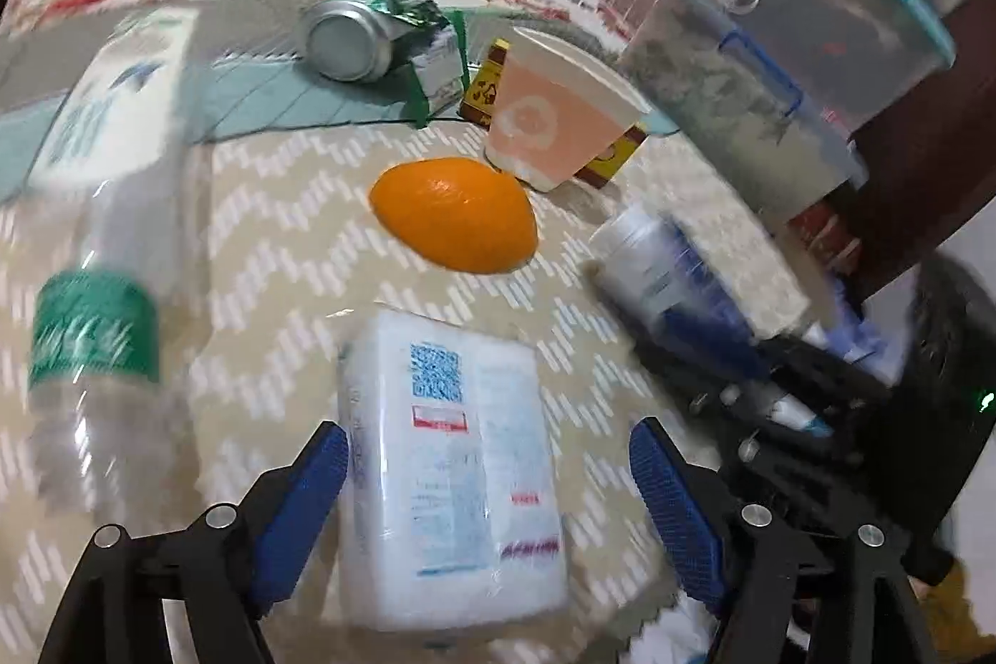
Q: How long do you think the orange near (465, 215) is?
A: 0.085 meters
